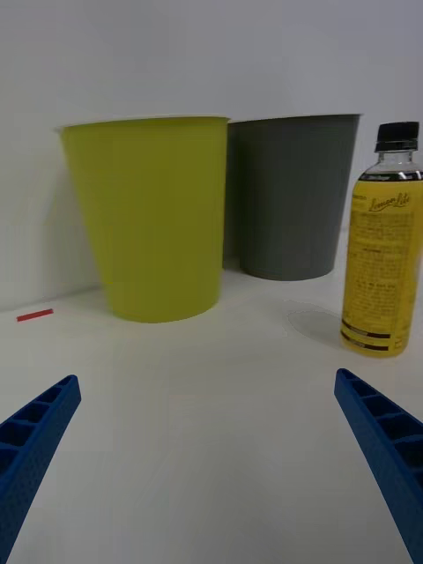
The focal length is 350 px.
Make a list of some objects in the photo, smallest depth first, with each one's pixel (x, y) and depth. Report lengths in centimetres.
yellow beverage bottle: [383, 256]; 29.5 cm
yellow-green bin: [151, 192]; 36.2 cm
dark gray bin: [289, 177]; 46.8 cm
red strip: [49, 311]; 48.5 cm

